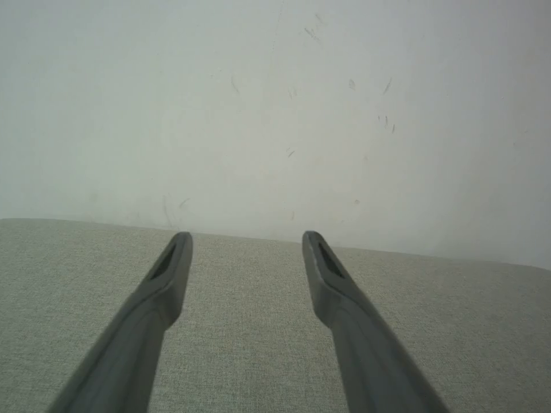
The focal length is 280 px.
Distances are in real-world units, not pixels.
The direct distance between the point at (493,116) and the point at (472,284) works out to 13.1 inches.
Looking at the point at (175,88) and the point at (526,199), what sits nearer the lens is the point at (175,88).
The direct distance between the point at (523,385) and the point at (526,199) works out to 20.4 inches.
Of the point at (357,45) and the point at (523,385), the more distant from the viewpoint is the point at (357,45).
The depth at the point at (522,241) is 26.7 inches.
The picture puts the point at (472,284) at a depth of 16.6 inches.
